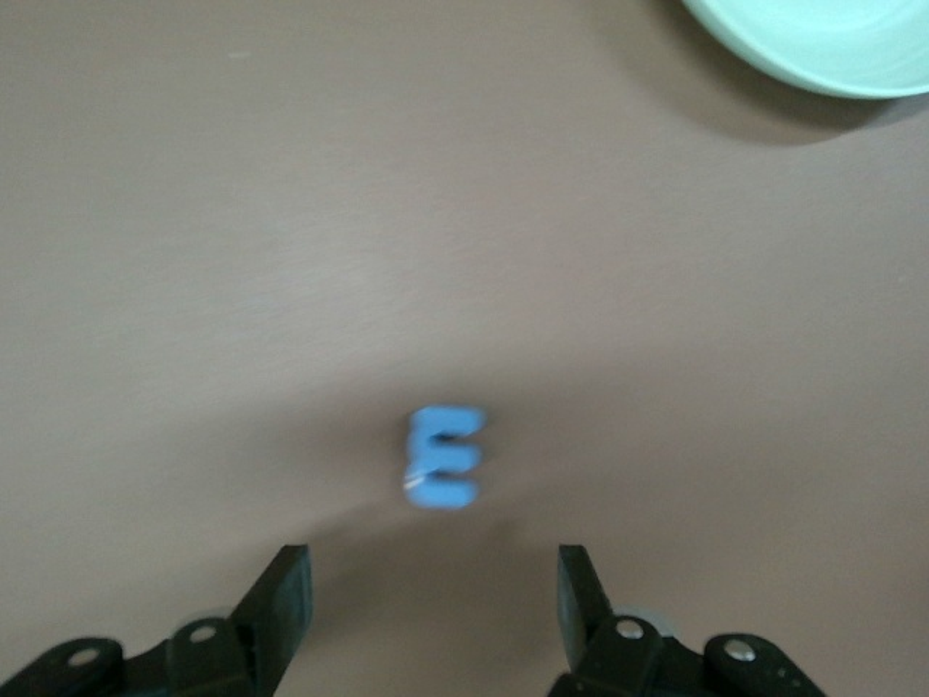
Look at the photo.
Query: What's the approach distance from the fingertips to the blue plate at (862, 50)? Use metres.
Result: 0.087 metres.
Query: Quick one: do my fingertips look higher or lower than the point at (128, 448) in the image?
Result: Lower.
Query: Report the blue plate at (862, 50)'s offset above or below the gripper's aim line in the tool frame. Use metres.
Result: 0.183 metres up.
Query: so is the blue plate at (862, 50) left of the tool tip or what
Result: No.
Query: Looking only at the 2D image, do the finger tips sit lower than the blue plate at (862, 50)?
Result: Yes.
